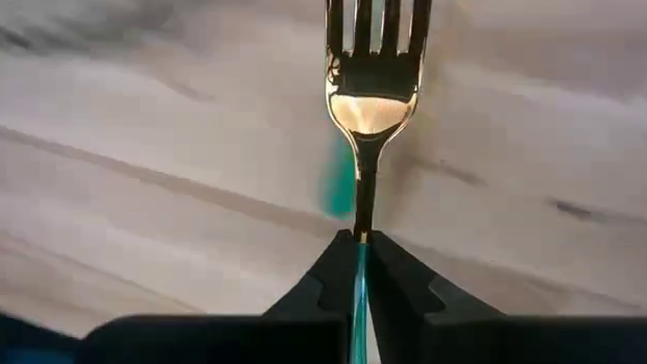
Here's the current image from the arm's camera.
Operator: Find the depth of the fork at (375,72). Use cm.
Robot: 9.9 cm
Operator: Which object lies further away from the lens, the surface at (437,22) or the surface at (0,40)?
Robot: the surface at (0,40)
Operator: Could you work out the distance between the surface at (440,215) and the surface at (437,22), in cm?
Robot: 9.0 cm
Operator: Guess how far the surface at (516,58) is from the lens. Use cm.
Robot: 14.4 cm
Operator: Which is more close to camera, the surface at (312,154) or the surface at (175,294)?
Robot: the surface at (312,154)
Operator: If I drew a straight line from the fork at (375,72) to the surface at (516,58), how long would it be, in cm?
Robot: 8.3 cm
